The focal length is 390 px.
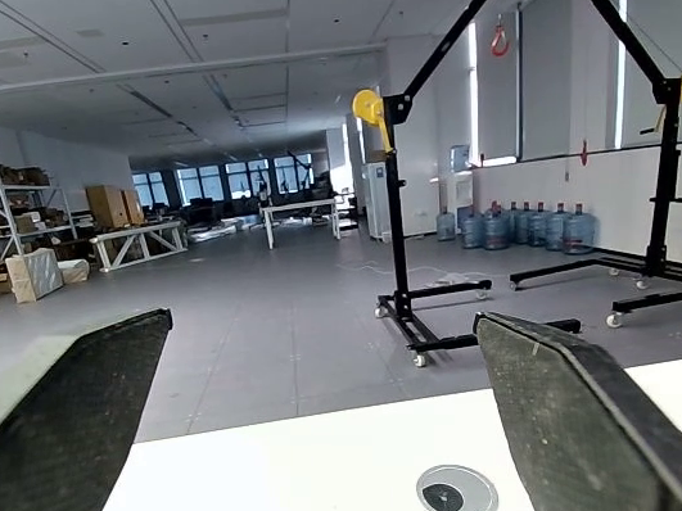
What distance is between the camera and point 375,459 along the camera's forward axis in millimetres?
332

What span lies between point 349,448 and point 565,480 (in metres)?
0.325

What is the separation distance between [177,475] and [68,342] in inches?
13.89

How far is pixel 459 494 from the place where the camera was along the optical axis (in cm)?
28.4

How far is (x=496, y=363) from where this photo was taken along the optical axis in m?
0.085

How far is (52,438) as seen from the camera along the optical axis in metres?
0.054

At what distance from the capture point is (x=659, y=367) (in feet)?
1.391

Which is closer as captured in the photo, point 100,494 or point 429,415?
point 100,494

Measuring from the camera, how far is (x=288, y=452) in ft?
1.164

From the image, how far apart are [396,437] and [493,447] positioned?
86 millimetres

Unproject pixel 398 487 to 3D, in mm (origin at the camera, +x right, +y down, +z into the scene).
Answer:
(46, 185, 298)

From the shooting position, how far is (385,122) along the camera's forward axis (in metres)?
2.040

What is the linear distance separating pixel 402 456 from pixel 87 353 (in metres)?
0.328

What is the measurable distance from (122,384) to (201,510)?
298mm

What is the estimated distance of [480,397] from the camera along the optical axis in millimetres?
406

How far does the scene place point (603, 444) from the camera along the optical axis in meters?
0.053

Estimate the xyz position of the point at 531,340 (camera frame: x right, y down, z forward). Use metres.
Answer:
(0.035, 0.016, 0.072)

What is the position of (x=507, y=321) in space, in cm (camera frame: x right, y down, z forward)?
(3.5, 1.4, 8.2)

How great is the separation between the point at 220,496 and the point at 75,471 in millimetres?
309

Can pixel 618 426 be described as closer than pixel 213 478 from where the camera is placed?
Yes
